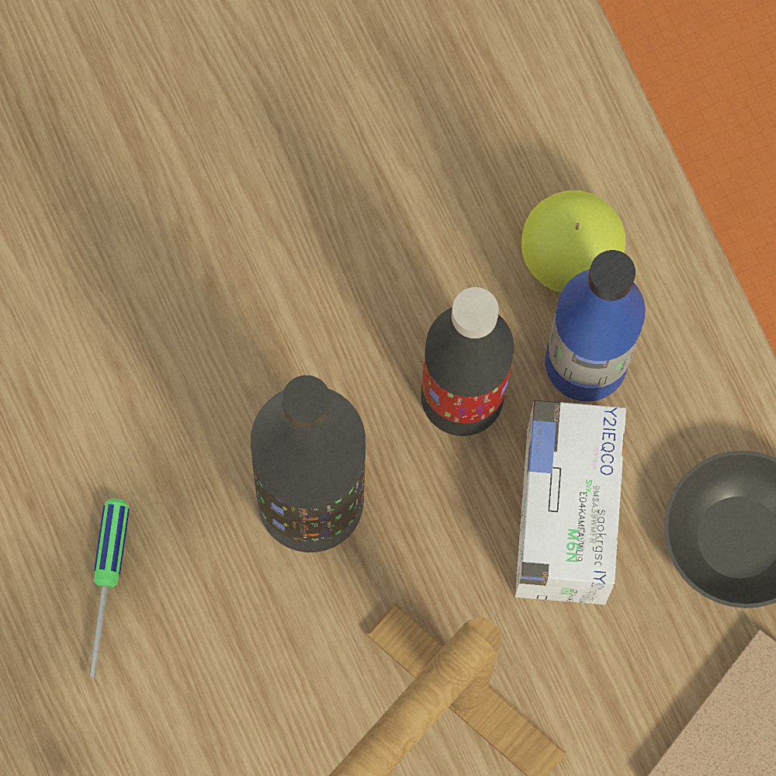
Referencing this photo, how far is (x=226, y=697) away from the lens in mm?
2253

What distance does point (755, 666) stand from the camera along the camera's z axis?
7.357 ft

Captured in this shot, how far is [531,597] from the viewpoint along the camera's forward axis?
2.270 metres

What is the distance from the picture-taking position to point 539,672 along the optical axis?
226.1 cm

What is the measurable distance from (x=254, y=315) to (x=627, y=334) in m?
0.301

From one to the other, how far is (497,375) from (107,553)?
1.029 feet

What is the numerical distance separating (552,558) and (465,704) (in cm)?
11.8

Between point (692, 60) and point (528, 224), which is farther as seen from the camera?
point (692, 60)

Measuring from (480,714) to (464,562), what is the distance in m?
0.111

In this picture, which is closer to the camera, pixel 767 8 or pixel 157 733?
pixel 157 733

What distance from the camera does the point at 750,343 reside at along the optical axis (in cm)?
232.2

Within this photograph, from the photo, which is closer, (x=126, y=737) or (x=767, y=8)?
(x=126, y=737)

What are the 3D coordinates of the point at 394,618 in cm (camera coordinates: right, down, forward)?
(0.5, 16.2, 225.7)

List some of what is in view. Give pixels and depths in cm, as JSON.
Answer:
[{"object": "box", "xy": [570, 502], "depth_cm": 220.9}, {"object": "bottle", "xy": [596, 329], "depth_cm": 215.4}]

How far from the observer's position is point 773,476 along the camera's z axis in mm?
2278

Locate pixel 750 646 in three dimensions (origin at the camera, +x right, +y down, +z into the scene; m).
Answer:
(0.254, 0.181, 2.246)

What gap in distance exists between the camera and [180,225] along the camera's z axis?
2338 mm

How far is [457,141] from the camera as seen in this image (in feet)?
7.732
